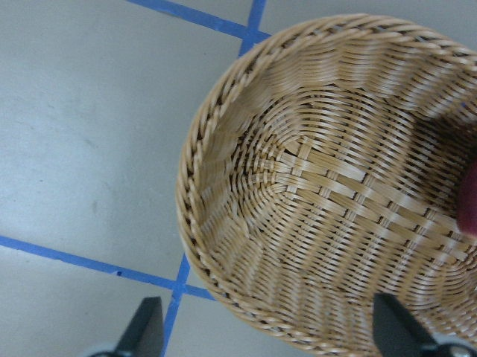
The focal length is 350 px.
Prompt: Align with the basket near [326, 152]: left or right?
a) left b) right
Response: b) right

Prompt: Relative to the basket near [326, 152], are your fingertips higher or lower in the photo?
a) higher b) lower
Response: b) lower

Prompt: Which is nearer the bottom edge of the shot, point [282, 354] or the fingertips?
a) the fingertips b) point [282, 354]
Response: b) point [282, 354]

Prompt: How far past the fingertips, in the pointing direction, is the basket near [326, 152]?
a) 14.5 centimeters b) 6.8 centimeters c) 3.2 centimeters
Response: a) 14.5 centimeters

